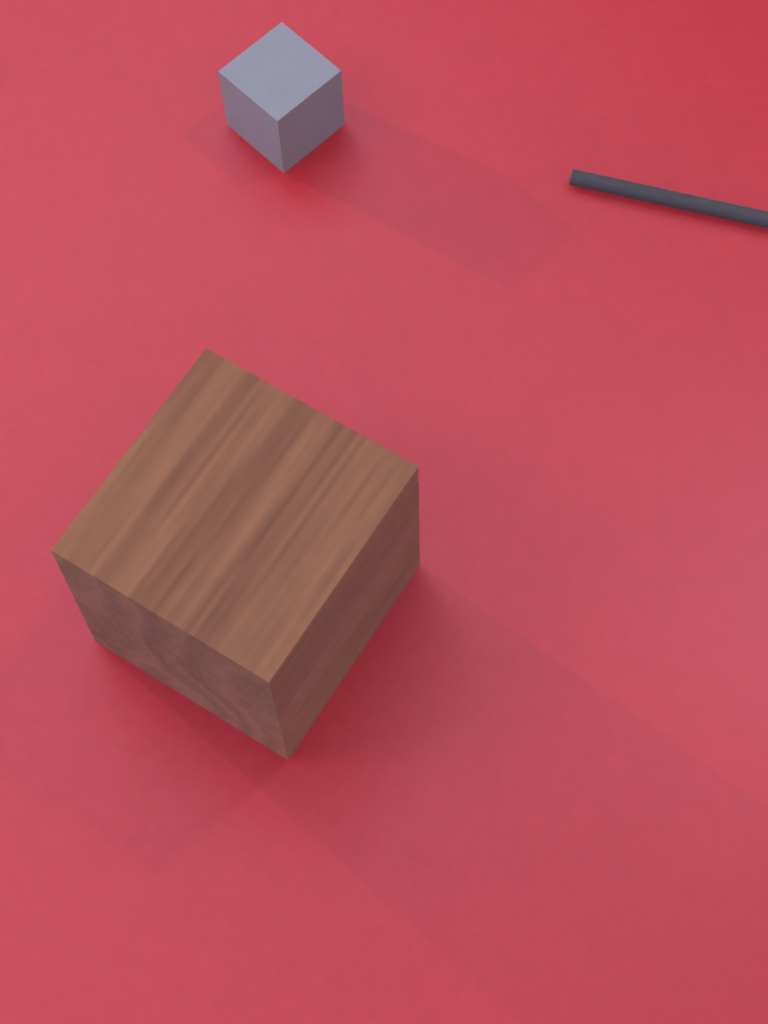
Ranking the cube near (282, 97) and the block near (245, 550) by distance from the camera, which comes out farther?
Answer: The cube
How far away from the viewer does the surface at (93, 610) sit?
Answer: Roughly 41.6 cm
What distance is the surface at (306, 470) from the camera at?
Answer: Roughly 39.8 cm
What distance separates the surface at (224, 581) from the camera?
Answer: Roughly 38.7 cm
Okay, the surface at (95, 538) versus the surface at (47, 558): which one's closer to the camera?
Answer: The surface at (95, 538)
